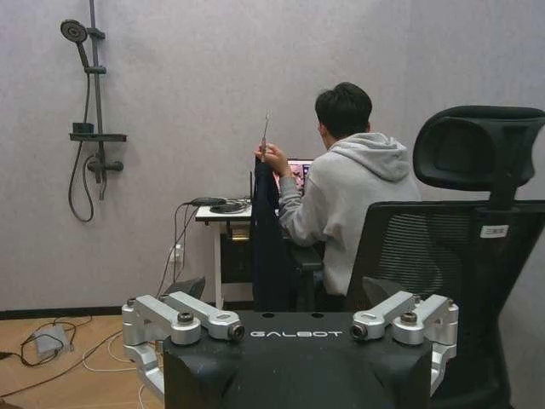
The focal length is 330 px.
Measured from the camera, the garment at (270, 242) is 113 centimeters away.
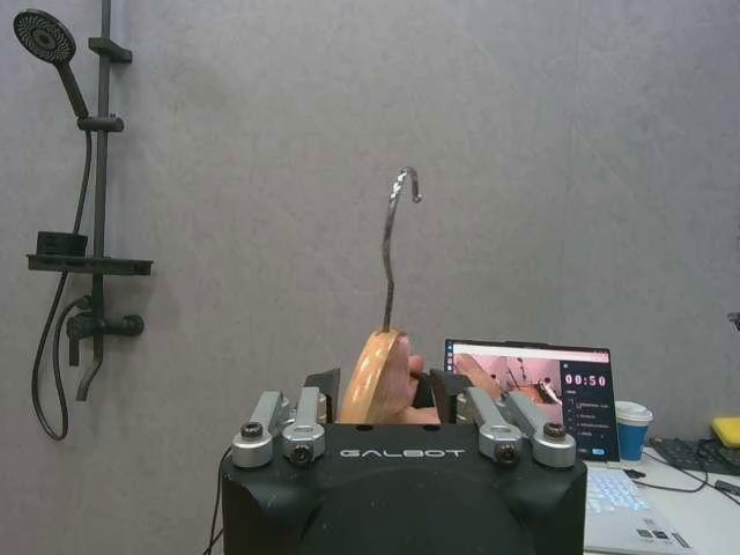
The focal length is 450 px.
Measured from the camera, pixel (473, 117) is 114 centimeters away.
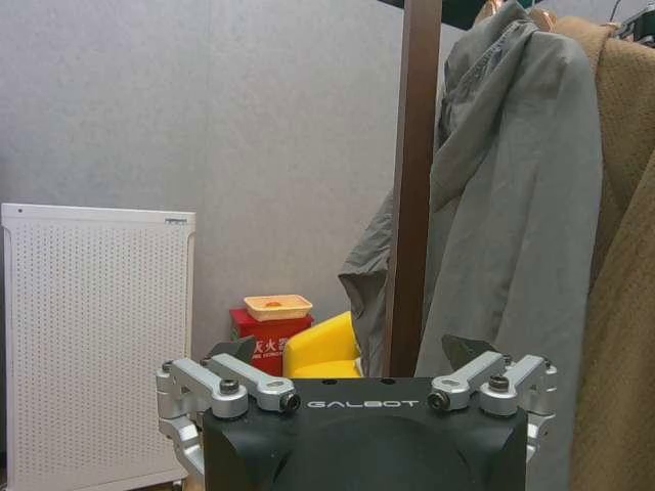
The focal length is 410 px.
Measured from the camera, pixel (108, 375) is 119 centimeters away.
